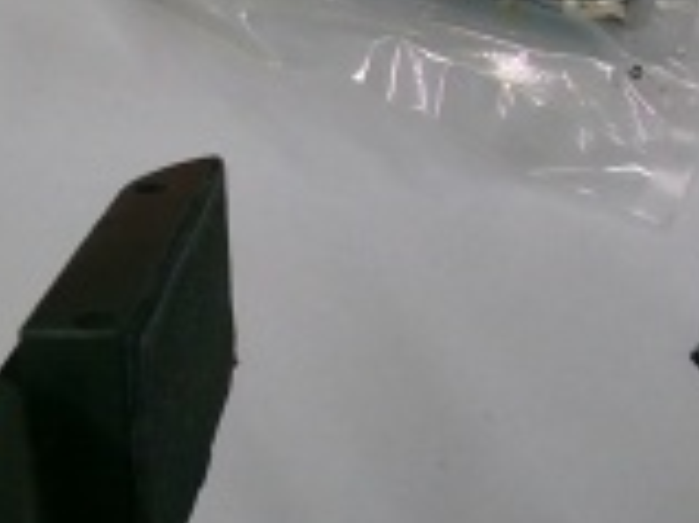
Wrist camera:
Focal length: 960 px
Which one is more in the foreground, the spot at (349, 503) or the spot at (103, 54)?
the spot at (349, 503)
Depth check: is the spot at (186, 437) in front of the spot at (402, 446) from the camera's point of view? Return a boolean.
true
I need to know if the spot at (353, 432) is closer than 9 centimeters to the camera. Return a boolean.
false
